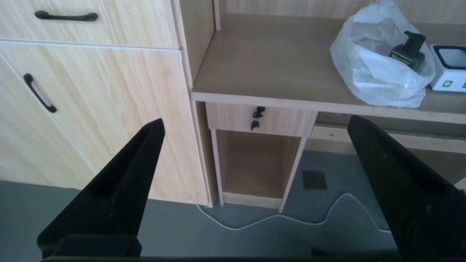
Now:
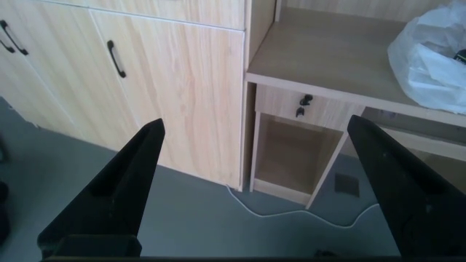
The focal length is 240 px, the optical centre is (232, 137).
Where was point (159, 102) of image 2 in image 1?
[103, 132]
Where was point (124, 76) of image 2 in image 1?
[54, 110]
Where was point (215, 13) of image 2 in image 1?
[143, 34]
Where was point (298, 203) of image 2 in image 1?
[271, 208]
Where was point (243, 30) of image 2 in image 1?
[179, 48]
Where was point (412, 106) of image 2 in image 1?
[361, 106]
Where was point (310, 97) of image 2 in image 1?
[262, 109]
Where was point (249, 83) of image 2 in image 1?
[197, 102]
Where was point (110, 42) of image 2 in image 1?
[27, 76]
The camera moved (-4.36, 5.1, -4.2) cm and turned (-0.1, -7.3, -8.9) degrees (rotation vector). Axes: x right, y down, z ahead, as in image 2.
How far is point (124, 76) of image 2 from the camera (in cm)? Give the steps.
In image 1: (54, 110)
Lens distortion: small
Corrected for the turn = (54, 110) rotated by (0.1, 7.3, 8.9) degrees = (103, 89)
Shift in x = 103 - 124 = -21 px
Pixels from centre = 103 - 232 = -129 px
Depth = (focal length · move right - pixels from centre · move ahead) / shift = (240 · (-4.36) - (-129) · (-4.2)) / (-21) = (-1046.4 - 541.8) / (-21) = -1588.2 / (-21) = 75.6 cm
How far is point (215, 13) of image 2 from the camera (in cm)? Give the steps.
In image 1: (143, 34)
Lens distortion: small
Corrected for the turn = (143, 34) rotated by (0.1, 7.3, 8.9) degrees = (192, 27)
Shift in x = 192 - 215 = -23 px
Pixels from centre = 192 - 232 = -40 px
Depth = (focal length · move right - pixels from centre · move ahead) / shift = (240 · (-4.36) - (-40) · (-4.2)) / (-23) = (-1046.4 - 168) / (-23) = -1214.4 / (-23) = 52.8 cm
